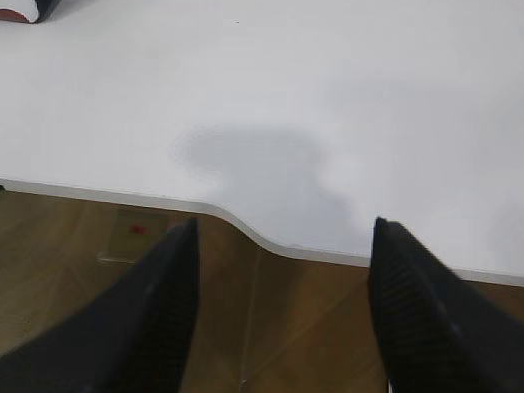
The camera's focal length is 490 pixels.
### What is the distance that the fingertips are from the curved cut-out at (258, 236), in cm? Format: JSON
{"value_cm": 21.1}

